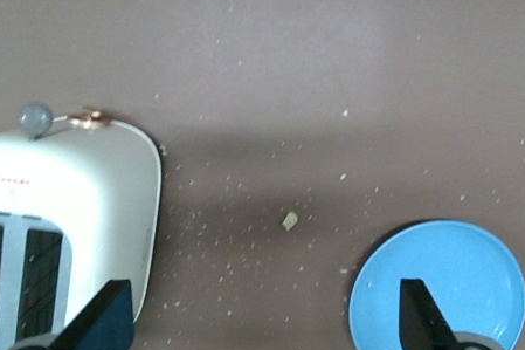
Compared with the fingertips, the white toaster sits off to the side by 17 centimeters to the left.
In the gripper's forward direction, the gap from the tips to the plate @ (472, 275) measures 33 centimeters.
Relative to the jaws, the side-to-side position of the plate @ (472, 275) is 21 centimeters to the right.
The depth at the white toaster is 32 centimeters.
